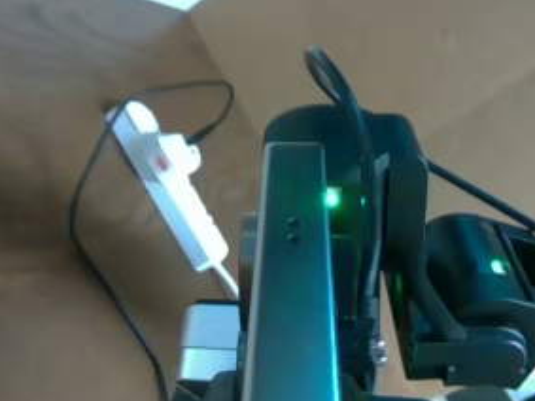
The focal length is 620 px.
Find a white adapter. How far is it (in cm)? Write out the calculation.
Position in the image: (165, 159)
Edges: (132, 103), (225, 256)
Size in the image = √((225 − 132)² + (256 − 103)²) = 179 px
Physical size ≈ 20.4 cm
Depth = focal length × physical size / size in the image = 620 × 20.4 / 179 = 70.7 cm
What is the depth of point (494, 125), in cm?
96.1
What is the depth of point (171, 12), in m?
1.040
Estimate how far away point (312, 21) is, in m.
1.024
